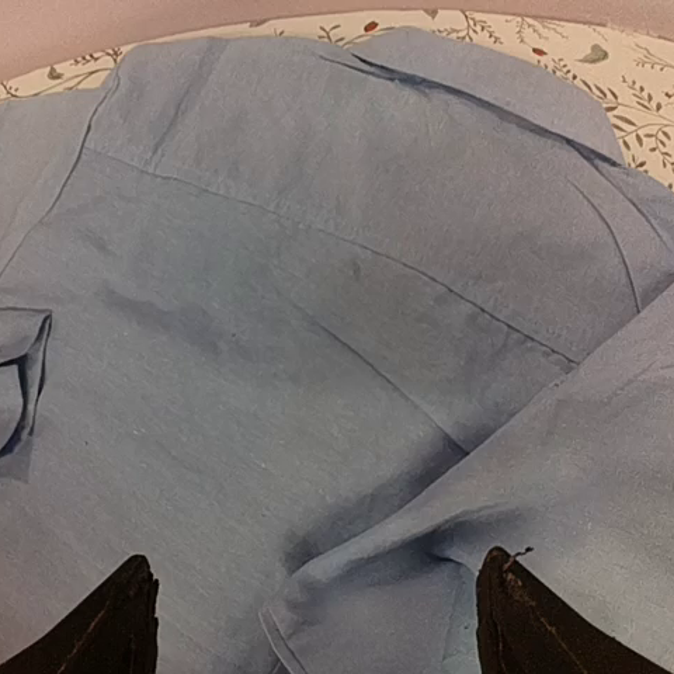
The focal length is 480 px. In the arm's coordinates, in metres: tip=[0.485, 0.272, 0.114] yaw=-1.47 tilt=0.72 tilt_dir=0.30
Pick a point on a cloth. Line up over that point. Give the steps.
Cloth: at (365, 315)
Going straight down, the gripper lands at: (358, 521)
Offset right in the picture ≈ 0.008 m
Offset up in the picture ≈ 0.086 m
Picture right, in the arm's axes = (cos(yaw), sin(yaw)) = (cos(-1.47), sin(-1.47)) = (0.101, -0.995)
Picture up, in the arm's axes = (-sin(yaw), cos(yaw)) = (0.995, 0.101)
Move = offset right × picture right + offset up × picture up = 0.008 × (0.101, -0.995) + 0.086 × (0.995, 0.101) = (0.086, 0.001) m
New position = tip + move = (0.485, 0.272) + (0.086, 0.001) = (0.571, 0.273) m
Length of the move = √(0.086² + 0.001²) = 0.086 m
Lined up before moving (within 0.02 m)? 0.086 ≥ 0.02, so no
